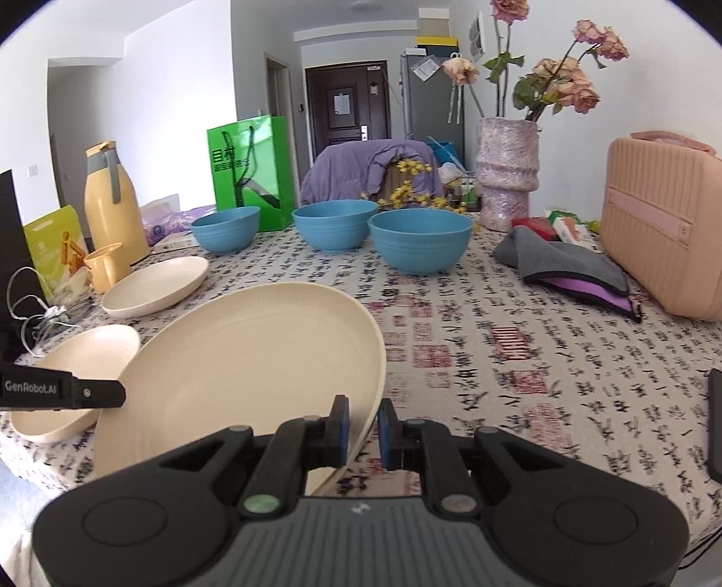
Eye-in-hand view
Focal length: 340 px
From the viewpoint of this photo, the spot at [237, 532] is 4.6 centimetres away.
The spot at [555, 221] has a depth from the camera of 50.6 centimetres.
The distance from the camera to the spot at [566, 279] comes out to 36.3 centimetres.
